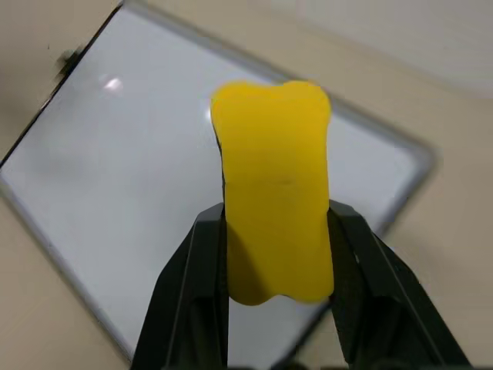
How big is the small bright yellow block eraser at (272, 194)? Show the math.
Actual span ≈ 6.3 cm
Endpoints: (270, 86), (274, 295)
Apparent span = √((274 − 270)² + (295 − 86)²) = 209 px
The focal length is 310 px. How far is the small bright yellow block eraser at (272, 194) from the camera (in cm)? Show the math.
Depth = focal length × actual span ÷ apparent span = 310 × 6.3 ÷ 209 = 9.3 cm
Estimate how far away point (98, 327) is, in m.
0.190
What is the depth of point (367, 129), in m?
0.184
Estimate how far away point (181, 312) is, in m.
0.059
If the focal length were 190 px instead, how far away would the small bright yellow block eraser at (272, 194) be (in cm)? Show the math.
Depth = focal length × actual span ÷ apparent span = 190 × 6.3 ÷ 209 = 5.7 cm
